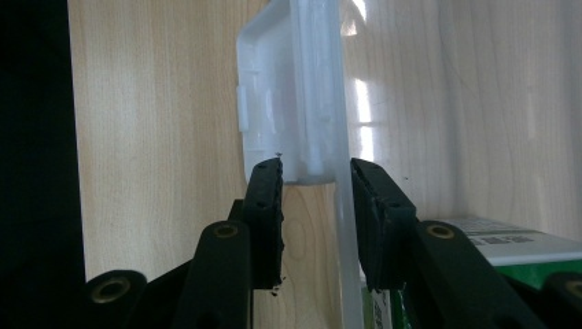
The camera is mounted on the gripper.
Query: Find the distance between pixel (199, 96) and pixel (533, 129). Use centimetres.
Result: 20.1 cm
Query: Give the depth of pixel (385, 235) relative to the camera. Use centimetres.
Result: 7.5 cm
Query: Does pixel (312, 292) fall at a range of less than 40 cm from the camera?
Result: Yes
Query: From pixel (433, 161), how far is pixel (385, 235)? Use centimetres.
Result: 12.1 cm
Query: What's the camera depth reading for pixel (99, 71)? Use centimetres.
Result: 18.4 cm
Query: From the camera, how far is pixel (199, 96)? Use centimetres.
Result: 18.3 cm
Query: I'm wondering how far pixel (99, 71) is from pixel (312, 292). Use centimetres.
Result: 18.9 cm
Query: Depth estimate for pixel (28, 28), please. Use centimetres.
Result: 19.8 cm
